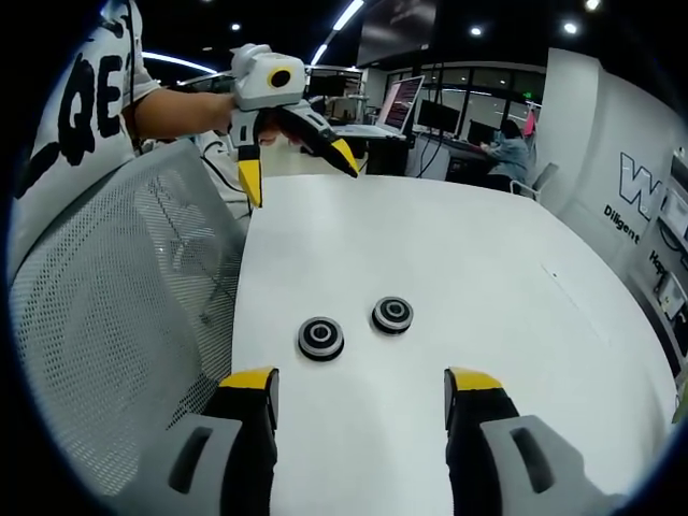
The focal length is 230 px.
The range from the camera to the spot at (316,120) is 22.1 cm.
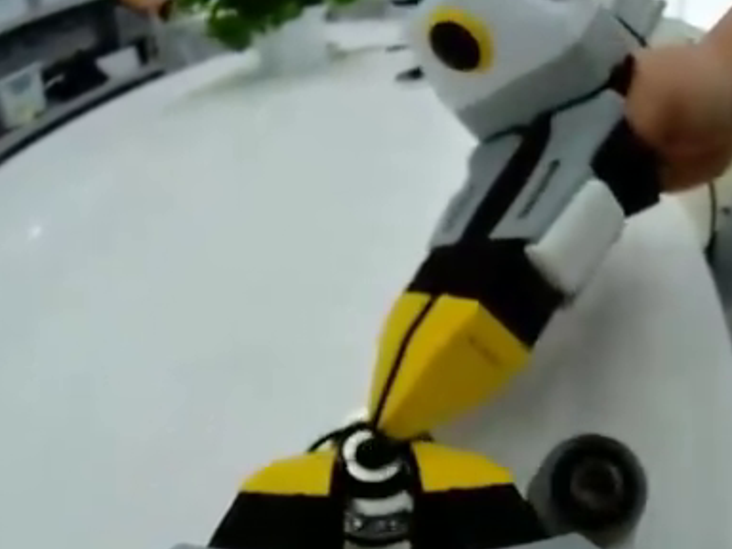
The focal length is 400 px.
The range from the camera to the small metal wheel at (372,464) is 12.0 cm.
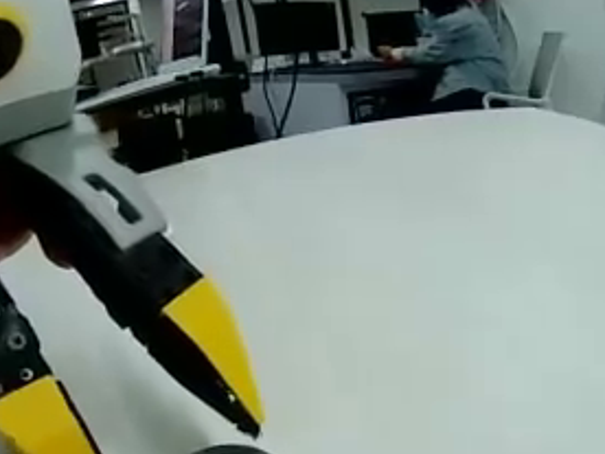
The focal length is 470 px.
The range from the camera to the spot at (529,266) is 27.3 cm.
